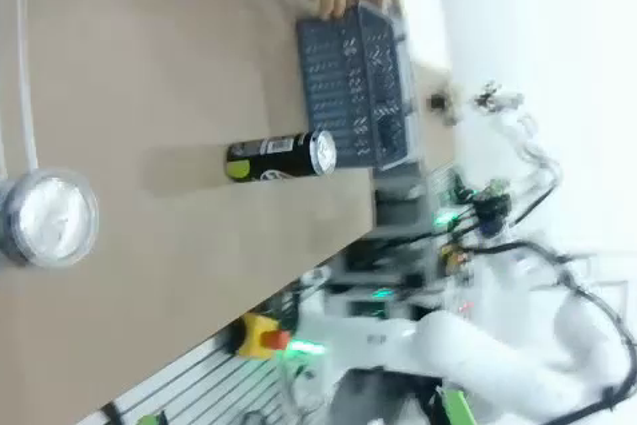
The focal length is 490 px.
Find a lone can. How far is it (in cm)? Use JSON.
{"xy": [282, 155], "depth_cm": 59.7}
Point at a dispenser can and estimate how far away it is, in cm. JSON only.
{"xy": [43, 217], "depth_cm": 24.3}
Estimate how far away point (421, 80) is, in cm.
232.0
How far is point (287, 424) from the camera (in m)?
1.053
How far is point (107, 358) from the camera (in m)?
0.462
